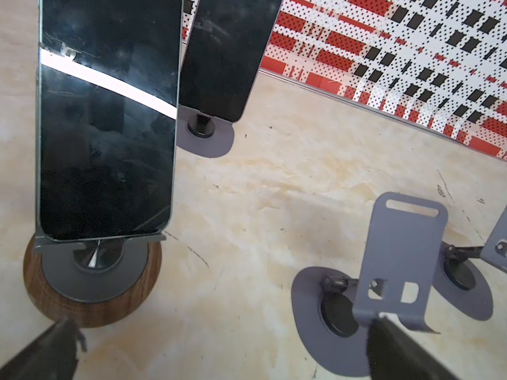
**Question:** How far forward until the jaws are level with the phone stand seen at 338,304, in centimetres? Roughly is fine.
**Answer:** 12 cm

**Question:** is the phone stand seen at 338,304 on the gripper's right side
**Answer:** Yes

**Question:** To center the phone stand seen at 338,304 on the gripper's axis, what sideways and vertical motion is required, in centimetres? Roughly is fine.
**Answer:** 10 cm right and 13 cm down

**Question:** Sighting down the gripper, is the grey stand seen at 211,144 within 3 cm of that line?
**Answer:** No

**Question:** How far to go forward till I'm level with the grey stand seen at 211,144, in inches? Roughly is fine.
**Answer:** 10 in

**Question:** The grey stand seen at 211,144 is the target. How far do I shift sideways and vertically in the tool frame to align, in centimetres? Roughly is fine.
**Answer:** 1 cm left and 5 cm down

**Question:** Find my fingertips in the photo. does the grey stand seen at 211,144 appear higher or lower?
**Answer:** Higher

